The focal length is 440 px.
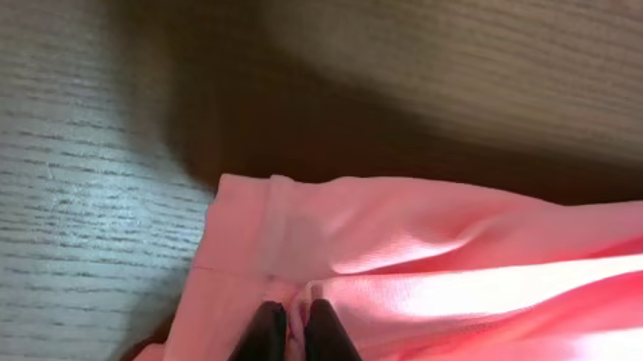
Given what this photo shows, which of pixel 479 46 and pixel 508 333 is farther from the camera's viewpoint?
pixel 508 333

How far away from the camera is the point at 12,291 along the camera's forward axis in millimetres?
139

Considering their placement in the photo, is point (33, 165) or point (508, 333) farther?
point (508, 333)

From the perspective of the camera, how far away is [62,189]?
0.436 feet

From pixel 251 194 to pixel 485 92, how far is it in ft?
0.311

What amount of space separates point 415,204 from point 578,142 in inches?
3.27

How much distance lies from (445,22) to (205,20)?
0.265 feet

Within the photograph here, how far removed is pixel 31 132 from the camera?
125 millimetres

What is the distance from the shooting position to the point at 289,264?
0.449ft

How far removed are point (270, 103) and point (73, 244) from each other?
81 millimetres

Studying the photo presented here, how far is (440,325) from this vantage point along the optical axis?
0.556 ft

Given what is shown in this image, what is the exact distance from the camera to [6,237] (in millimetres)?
133

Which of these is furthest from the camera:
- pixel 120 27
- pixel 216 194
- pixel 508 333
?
pixel 508 333

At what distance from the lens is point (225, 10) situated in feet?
0.427

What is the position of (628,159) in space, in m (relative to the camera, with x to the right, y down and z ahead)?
(0.131, -0.009, 0.197)

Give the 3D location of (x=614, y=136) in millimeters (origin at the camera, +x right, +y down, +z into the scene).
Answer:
(121, -18, 190)

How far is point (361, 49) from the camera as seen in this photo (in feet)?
0.481

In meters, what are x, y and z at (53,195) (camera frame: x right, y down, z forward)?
(-0.086, 0.005, 0.133)

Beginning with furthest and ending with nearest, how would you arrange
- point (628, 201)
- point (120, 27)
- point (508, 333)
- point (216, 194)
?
1. point (628, 201)
2. point (508, 333)
3. point (216, 194)
4. point (120, 27)

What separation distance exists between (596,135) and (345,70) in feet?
0.371

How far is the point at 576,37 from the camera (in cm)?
16.9

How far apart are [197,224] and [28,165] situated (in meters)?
0.056
